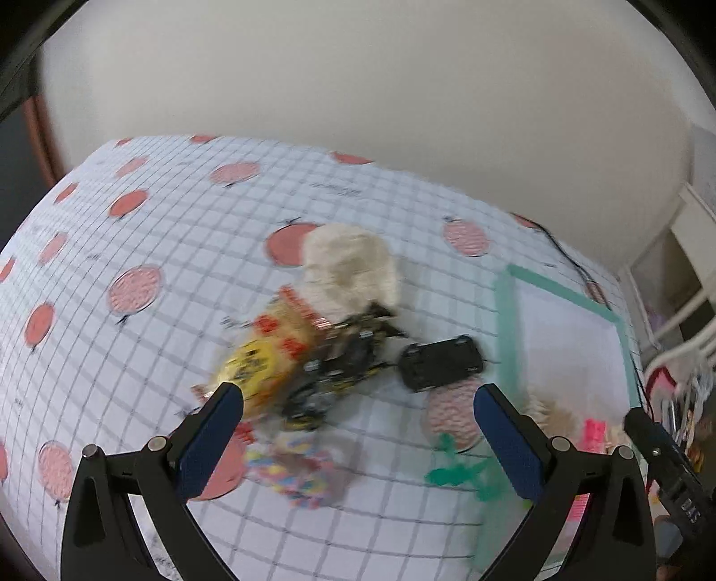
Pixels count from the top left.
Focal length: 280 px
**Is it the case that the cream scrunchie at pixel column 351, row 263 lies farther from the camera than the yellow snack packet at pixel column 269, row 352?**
Yes

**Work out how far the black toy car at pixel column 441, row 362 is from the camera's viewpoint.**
19.3cm

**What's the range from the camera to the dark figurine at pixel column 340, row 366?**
17.0cm

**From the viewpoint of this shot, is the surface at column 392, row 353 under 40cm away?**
Yes

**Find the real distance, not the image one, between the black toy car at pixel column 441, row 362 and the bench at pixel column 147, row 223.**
36.1cm

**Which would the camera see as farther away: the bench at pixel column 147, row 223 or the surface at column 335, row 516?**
The bench at pixel column 147, row 223

